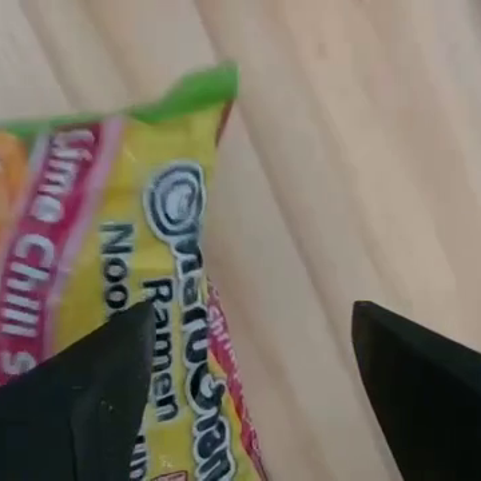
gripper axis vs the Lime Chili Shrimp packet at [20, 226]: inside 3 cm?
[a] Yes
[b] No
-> [b] No
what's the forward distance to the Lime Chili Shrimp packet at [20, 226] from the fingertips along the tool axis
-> 14 mm
